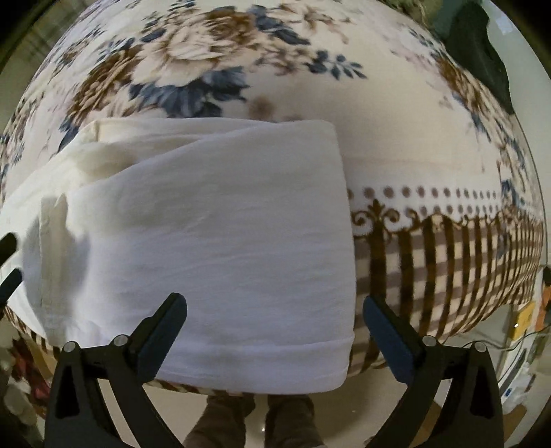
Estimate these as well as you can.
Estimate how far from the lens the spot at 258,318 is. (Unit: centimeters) Around 16.6 cm.
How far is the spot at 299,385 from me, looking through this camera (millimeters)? Around 163 mm.
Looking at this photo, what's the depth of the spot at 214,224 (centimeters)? Around 17.0 cm.
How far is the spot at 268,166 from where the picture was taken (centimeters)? Around 17.5 cm.
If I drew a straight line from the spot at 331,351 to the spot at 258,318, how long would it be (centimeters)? Around 7.6 cm.
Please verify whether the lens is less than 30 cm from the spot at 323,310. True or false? True.
